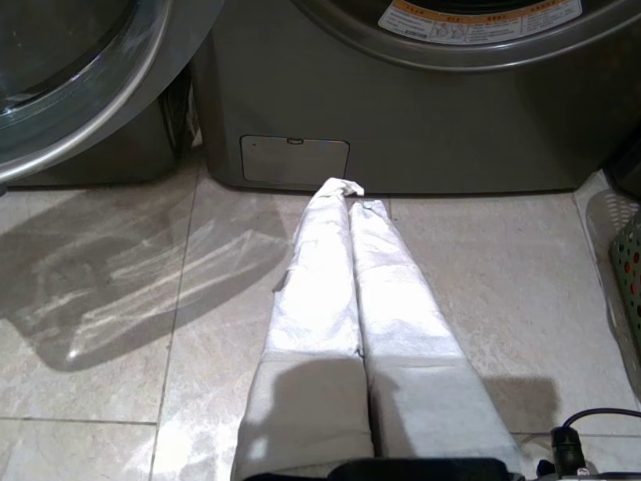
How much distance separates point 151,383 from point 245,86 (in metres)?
0.422

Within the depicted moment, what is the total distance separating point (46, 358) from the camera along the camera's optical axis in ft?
2.315

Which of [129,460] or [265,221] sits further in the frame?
[265,221]

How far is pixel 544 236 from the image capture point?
875 mm

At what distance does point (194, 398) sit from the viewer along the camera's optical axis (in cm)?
69.5

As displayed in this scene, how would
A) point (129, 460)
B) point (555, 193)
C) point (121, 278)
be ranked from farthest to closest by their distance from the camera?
point (555, 193)
point (121, 278)
point (129, 460)

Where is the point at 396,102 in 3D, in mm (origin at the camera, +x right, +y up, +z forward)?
(101, 185, 690)

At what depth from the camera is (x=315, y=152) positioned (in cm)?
77.5

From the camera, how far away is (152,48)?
46.0 cm

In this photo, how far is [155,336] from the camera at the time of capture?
2.410 ft

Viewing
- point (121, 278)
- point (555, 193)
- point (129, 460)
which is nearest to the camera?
point (129, 460)

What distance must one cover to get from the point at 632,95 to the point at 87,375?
33.43 inches

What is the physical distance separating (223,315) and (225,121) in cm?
28.3

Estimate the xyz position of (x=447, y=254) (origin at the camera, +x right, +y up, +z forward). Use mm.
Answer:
(206, -23, 843)

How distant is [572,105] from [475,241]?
9.94 inches

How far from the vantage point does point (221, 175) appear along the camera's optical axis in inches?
33.02

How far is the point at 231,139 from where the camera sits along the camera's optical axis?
0.749 m

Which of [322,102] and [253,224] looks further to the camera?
[253,224]

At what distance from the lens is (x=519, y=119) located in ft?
2.411

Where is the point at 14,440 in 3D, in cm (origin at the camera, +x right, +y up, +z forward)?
(-39.9, -26.1, 64.9)

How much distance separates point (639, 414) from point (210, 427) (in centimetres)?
59.5

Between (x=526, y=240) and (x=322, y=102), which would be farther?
(x=526, y=240)

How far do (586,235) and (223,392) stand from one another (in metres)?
0.649
